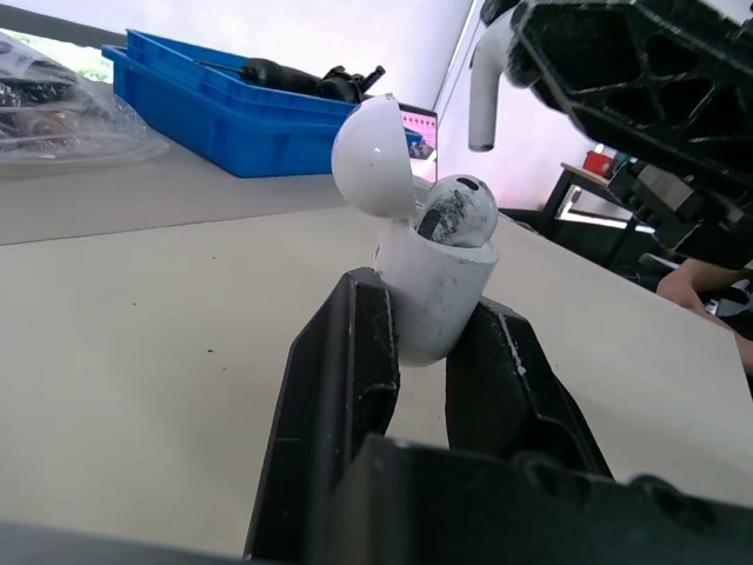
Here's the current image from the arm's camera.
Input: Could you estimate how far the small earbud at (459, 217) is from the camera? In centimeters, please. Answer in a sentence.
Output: In camera coordinates, the small earbud at (459, 217) has a depth of 7.8 cm.
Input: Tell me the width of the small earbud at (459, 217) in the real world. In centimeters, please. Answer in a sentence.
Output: Measured across, the small earbud at (459, 217) comes to 1.2 cm.
